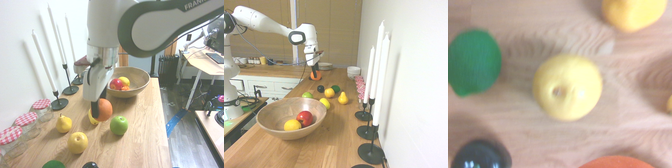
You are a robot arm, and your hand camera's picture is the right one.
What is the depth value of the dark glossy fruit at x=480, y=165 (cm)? 28.4 cm
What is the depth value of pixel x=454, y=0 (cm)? 34.6 cm
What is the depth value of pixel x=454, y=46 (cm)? 30.0 cm
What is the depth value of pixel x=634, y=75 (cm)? 32.1 cm
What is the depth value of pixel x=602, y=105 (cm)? 32.1 cm
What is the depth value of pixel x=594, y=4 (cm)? 33.3 cm
